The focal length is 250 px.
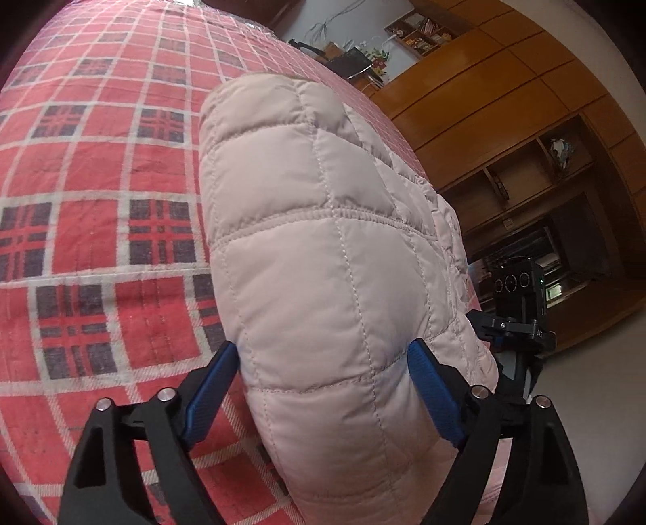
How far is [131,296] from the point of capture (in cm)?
9.8

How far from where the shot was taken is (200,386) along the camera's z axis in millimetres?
78

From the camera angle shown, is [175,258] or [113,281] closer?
[113,281]

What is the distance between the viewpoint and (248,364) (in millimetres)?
98

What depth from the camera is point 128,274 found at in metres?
0.10

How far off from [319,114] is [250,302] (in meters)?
0.10

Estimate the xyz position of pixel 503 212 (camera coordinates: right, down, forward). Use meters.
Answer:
(1.348, -0.470, 1.442)

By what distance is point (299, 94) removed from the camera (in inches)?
4.42

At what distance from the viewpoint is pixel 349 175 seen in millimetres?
110

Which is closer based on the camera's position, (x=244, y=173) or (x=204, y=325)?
(x=244, y=173)

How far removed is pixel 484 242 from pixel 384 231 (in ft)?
7.51

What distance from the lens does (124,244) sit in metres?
0.10

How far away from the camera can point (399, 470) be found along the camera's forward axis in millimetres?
98

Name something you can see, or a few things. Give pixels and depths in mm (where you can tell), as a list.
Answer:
- plaid bed (101, 182)
- folded jacket (323, 242): 96 mm

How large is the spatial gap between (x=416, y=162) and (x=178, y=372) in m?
0.83

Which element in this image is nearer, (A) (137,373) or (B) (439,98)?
(A) (137,373)

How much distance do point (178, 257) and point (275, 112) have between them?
0.09 meters

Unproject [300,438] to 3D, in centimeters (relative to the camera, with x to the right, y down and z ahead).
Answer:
(-0.9, 6.7, 8.6)
